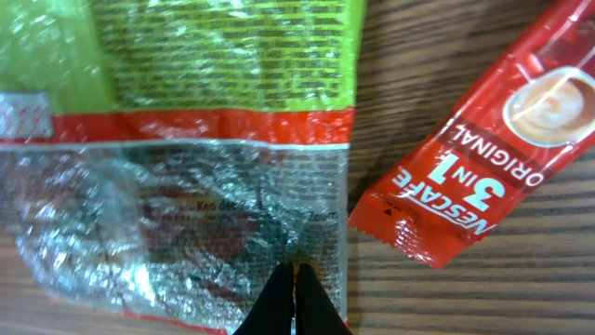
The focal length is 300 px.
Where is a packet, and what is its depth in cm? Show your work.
Pixel: (515, 133)
Edge pixels: (460, 101), (542, 184)
Apparent size = sqrt((542 - 460)**2 + (184 - 101)**2) = 117 px
Physical size ~ 2.8 cm
Depth = focal length * physical size / apparent size = 300 * 2.8 / 117 = 7.2 cm
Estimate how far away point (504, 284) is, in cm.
9.7
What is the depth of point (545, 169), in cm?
6.9
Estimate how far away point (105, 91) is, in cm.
10.0
